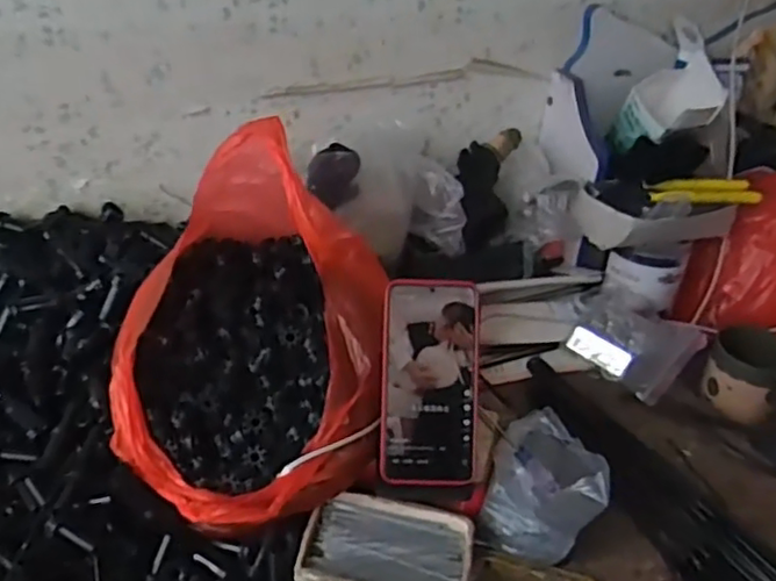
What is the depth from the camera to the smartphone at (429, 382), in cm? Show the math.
Opposite edges: (433, 280), (426, 486)
Physical span across the line of sight ≈ 16.8 cm
Span in the image = sqrt((433 - 426)^2 + (486 - 280)^2) = 206 px
Focal length ≈ 700 px
Distance = focal length * physical span / span in the image = 700 * 16.8 / 206 = 57.1 cm
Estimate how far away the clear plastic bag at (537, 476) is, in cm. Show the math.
Opposite edges: (578, 439), (491, 544)
Physical span across the line of sight ≈ 11.7 cm
Span in the image = sqrt((578 - 491)^2 + (544 - 439)^2) = 136 px
Distance = focal length * physical span / span in the image = 700 * 11.7 / 136 = 60.2 cm
